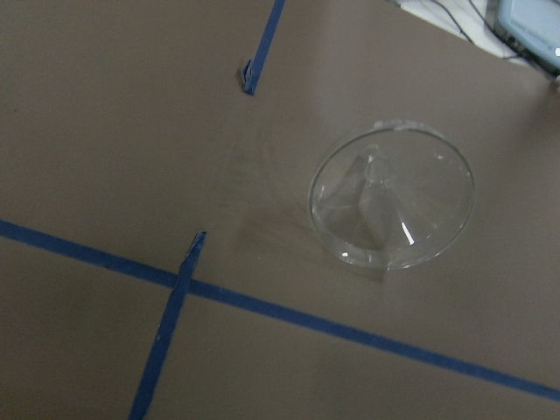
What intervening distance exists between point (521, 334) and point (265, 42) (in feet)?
1.059

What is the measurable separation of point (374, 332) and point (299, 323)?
0.056 meters

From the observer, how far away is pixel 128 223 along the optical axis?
0.264 meters

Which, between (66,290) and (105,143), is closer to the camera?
(66,290)

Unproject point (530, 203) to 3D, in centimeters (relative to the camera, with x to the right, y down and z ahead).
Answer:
(23.3, -0.8, 37.8)

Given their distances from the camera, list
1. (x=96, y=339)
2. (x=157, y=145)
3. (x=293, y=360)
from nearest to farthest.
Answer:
(x=96, y=339) → (x=293, y=360) → (x=157, y=145)

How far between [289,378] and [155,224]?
13.2 cm

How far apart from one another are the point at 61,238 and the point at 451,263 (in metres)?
0.284

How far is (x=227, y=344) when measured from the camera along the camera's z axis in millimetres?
256

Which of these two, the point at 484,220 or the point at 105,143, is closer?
the point at 105,143

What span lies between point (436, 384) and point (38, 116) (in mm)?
331

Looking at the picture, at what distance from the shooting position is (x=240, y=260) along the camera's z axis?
277 mm

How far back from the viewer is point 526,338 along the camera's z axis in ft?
1.062

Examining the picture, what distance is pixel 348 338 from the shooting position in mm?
281

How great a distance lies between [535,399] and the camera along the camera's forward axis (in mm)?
307

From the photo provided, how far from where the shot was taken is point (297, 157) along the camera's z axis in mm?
322

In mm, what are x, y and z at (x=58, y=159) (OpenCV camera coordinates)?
(-145, -35, 266)

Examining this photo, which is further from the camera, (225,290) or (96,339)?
(225,290)

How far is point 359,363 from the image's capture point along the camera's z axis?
10.89 inches

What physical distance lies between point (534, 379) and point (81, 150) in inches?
14.69

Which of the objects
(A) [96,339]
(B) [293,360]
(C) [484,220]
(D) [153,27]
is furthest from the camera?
(C) [484,220]

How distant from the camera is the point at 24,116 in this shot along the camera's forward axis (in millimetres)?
270

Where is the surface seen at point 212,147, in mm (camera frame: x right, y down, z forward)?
(-51, -48, 303)
